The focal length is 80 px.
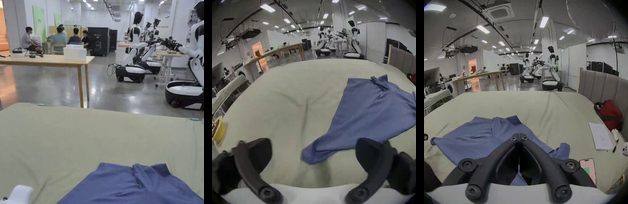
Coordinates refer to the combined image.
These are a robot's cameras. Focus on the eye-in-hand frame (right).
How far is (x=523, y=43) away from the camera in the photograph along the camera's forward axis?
6.697 metres

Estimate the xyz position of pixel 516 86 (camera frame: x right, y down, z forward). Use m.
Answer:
(-0.435, -0.689, 3.284)

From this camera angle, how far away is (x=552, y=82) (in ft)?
7.633

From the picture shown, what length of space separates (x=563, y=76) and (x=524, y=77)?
6.290 ft

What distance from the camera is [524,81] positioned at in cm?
371.5

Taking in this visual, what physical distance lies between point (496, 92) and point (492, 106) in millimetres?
446

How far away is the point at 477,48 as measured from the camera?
4955 millimetres

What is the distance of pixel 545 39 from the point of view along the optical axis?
13.988 ft

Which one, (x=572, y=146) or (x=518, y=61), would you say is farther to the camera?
(x=518, y=61)

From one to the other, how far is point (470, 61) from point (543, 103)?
8425mm

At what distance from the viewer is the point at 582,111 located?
0.518 meters

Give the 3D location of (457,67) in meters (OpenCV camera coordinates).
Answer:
(-6.592, -3.452, 4.766)

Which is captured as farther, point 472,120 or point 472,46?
point 472,46

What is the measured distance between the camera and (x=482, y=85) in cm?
414.5

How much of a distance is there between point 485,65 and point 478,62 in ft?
2.475

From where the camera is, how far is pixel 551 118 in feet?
1.525

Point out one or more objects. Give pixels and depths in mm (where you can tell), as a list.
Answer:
- red bag (611, 115)
- phone (588, 170)
- shirt (477, 138): 295 mm
- grey headboard (613, 88)
- crumpled sleeve (562, 150): 237 mm

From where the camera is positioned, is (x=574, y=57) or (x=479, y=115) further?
(x=574, y=57)
